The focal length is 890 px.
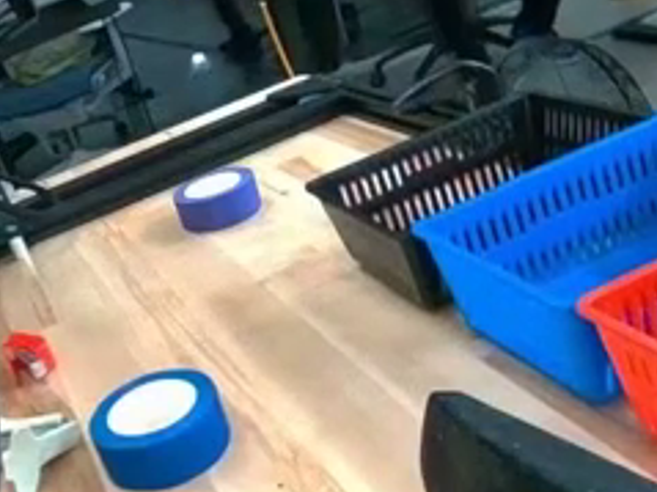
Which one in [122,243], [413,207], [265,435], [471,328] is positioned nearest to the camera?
[265,435]

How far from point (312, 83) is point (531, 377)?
512mm

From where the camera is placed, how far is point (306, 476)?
1.236ft

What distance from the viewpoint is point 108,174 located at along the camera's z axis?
0.778 meters

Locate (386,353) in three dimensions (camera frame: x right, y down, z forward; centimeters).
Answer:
(2.6, 5.3, 44.9)

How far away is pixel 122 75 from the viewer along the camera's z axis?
3333mm

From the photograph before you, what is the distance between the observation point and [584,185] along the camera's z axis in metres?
0.460

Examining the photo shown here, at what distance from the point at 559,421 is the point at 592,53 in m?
1.739

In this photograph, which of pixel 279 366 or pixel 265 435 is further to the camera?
pixel 279 366

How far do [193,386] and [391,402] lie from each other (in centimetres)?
9.0

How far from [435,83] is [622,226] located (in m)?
0.273

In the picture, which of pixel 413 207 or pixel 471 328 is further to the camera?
pixel 413 207

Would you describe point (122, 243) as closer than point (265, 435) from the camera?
No

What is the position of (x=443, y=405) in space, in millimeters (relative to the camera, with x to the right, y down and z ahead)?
(13, 18, 106)

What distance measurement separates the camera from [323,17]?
9.964 ft

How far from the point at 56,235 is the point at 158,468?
39.1 cm

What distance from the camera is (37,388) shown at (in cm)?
49.3

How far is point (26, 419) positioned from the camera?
1.520ft

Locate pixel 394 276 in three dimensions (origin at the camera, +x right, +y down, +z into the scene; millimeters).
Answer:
(32, 16, 484)

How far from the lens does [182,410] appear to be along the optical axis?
392mm

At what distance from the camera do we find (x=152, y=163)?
78.5cm

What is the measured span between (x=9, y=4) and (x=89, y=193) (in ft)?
0.787

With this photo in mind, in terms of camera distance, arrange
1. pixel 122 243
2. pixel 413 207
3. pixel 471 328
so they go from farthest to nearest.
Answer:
1. pixel 122 243
2. pixel 413 207
3. pixel 471 328
